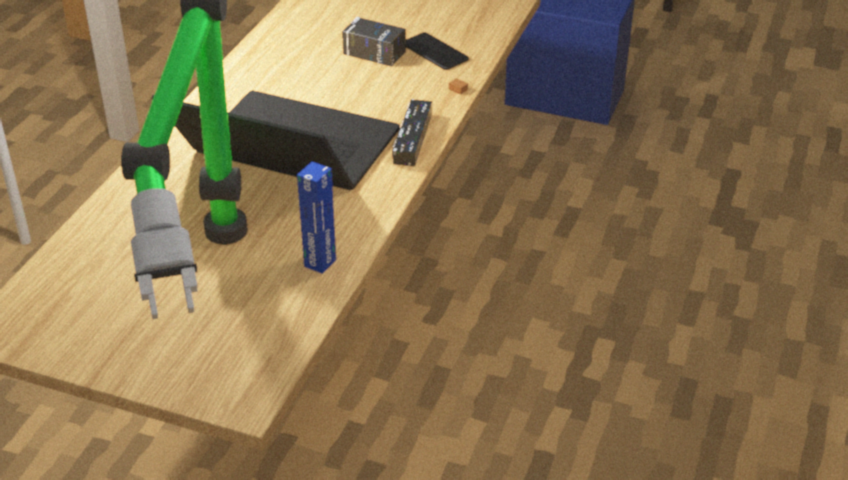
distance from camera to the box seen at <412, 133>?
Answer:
2.52 meters
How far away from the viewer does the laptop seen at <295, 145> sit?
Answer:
2.30 meters
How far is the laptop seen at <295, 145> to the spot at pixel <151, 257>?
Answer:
0.47 meters
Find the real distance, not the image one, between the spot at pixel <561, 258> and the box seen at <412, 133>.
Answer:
0.99 meters
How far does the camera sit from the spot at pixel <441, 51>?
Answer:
2.83 meters
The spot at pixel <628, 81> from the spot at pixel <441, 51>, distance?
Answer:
1.42 meters
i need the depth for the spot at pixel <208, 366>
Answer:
2.04 meters
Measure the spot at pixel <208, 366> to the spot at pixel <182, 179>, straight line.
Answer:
0.54 meters
